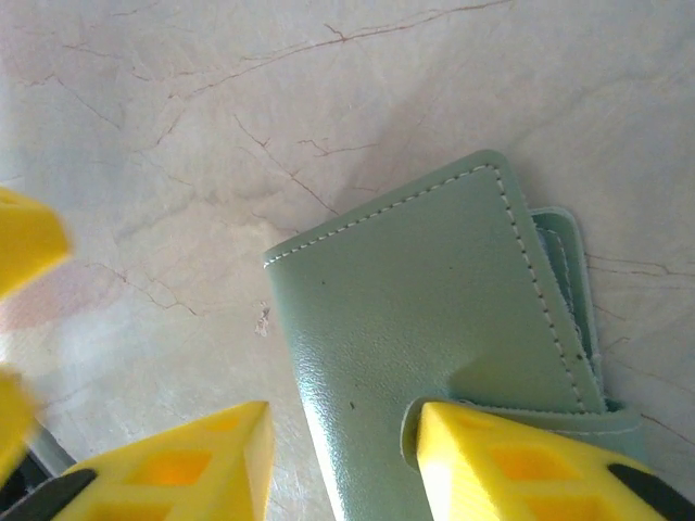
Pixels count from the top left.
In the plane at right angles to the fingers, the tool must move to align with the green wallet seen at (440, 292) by 1.9 centimeters to the right and 2.8 centimeters up.
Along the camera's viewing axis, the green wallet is 8.8 centimeters out.
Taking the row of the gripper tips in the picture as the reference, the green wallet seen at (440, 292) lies above it.
